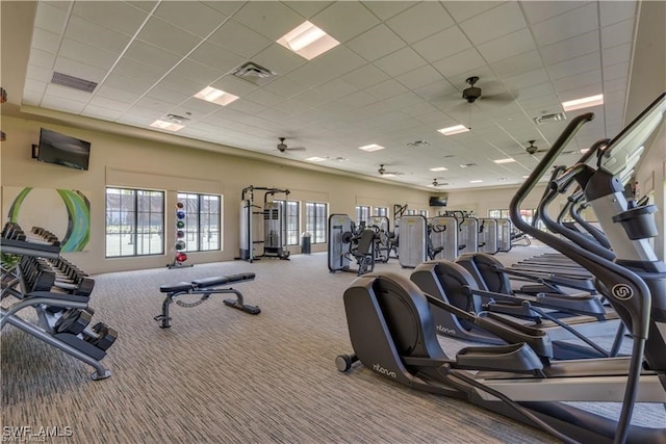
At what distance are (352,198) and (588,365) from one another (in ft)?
40.7

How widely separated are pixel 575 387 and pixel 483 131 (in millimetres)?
6896

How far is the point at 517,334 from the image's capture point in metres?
1.95

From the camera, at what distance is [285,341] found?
302 cm

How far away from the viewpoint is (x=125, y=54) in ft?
13.5

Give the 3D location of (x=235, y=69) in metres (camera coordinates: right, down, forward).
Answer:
(-1.43, -2.25, 4.50)

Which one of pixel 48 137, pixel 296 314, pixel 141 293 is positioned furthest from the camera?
pixel 48 137

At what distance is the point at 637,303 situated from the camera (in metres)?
1.27

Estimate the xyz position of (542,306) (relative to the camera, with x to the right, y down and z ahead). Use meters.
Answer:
(2.00, 0.80, 2.92)

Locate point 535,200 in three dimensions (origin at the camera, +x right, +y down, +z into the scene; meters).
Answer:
(10.29, -1.11, 15.55)

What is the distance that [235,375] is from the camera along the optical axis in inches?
92.1

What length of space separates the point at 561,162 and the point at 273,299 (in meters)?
11.7

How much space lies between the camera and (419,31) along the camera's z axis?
3.58 m

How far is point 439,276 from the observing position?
128 inches

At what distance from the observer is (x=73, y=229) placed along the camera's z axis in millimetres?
6539

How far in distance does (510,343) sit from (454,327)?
1004 millimetres

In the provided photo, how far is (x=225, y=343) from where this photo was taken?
2.96m

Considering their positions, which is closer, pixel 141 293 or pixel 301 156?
pixel 141 293

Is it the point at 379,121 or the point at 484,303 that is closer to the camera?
the point at 484,303

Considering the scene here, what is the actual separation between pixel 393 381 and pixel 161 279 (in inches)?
226

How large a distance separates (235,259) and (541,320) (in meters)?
8.33

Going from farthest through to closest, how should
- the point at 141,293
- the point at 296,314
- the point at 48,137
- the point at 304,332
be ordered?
1. the point at 48,137
2. the point at 141,293
3. the point at 296,314
4. the point at 304,332

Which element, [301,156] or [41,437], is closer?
[41,437]
